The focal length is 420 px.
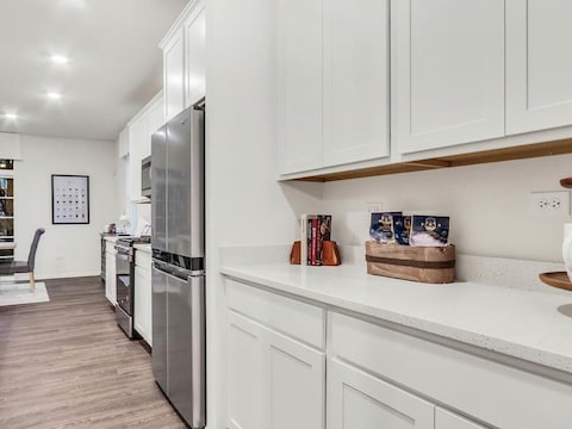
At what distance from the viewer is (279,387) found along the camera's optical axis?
1.59 m

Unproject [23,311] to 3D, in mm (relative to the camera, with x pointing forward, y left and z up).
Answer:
(4891, 3019, -1117)

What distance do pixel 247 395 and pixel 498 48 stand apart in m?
1.60

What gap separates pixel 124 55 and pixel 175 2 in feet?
3.70

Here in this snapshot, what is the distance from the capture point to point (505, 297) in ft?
4.09

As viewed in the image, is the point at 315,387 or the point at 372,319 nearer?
the point at 372,319

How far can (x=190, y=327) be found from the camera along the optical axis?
7.01 ft

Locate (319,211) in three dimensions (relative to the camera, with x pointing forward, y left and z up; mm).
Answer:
(2331, -190, 16)

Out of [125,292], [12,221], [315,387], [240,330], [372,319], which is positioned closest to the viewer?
[372,319]

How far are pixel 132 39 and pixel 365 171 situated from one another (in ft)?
8.83

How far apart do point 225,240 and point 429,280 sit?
3.27ft

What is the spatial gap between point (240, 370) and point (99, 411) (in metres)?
1.07

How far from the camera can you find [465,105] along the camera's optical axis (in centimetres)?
126

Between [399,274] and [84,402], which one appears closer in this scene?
[399,274]

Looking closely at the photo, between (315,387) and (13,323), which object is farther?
(13,323)

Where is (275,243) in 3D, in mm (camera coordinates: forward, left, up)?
(2193, 52, -153)

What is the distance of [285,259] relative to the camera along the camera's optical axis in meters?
2.20

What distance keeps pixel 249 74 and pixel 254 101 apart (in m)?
0.14

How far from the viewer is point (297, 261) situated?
2.12 metres

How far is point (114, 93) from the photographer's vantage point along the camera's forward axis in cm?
502

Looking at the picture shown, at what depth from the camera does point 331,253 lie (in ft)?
6.68

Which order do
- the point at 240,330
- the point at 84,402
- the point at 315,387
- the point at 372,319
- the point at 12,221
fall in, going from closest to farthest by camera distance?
1. the point at 372,319
2. the point at 315,387
3. the point at 240,330
4. the point at 84,402
5. the point at 12,221

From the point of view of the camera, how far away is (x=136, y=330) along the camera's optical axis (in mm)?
3715
